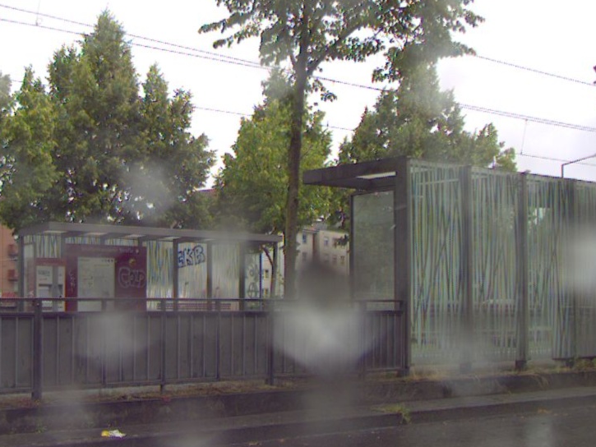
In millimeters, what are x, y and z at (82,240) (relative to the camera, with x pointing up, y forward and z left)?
(-400, 20935, 5692)

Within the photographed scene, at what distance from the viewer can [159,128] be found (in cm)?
3401

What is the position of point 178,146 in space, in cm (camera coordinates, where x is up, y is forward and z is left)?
(311, 3378, 497)

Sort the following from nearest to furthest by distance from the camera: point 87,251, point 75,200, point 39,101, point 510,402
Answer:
1. point 510,402
2. point 39,101
3. point 87,251
4. point 75,200

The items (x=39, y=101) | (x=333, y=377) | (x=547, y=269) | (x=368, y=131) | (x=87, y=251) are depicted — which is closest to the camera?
(x=333, y=377)

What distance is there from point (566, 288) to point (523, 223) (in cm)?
133

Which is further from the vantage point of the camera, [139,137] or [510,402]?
[139,137]

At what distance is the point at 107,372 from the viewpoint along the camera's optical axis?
7.76m

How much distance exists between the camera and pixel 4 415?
680 cm

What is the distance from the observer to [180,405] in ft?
26.8

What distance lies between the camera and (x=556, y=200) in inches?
523

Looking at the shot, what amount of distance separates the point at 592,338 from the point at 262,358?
6.55 meters

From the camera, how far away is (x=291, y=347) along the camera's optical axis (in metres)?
9.43

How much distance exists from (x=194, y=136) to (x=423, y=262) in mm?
23851

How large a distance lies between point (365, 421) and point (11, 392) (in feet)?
12.4

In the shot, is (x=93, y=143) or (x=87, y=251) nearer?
(x=87, y=251)

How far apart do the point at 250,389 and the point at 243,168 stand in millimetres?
15817

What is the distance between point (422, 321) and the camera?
1092 cm

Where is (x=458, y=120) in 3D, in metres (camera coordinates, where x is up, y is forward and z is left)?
(5.42, 48.58, -8.53)

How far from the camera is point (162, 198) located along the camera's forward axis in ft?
116

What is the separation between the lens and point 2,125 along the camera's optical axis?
1799cm

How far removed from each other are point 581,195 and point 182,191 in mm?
23332

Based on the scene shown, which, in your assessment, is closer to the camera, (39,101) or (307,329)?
(307,329)
